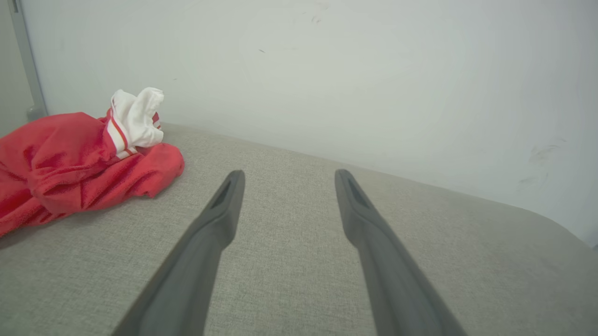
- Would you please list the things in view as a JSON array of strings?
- ["red and white fabric item", "two grey gripper fingers", "grey surface", "pale wall or panel"]
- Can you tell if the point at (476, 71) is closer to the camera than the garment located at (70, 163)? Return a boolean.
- False
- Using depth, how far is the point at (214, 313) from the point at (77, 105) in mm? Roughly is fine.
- 776 millimeters.
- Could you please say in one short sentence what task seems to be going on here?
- A gripper seems to be getting ready to handle a piece of red and white fabric.
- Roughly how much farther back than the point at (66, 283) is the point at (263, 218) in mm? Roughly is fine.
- 109 millimeters.
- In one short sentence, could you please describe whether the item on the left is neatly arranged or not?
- It is crumpled in a loose heap.
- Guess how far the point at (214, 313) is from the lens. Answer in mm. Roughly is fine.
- 187 millimeters.
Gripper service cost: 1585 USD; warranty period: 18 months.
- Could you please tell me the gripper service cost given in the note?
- 1585 USD
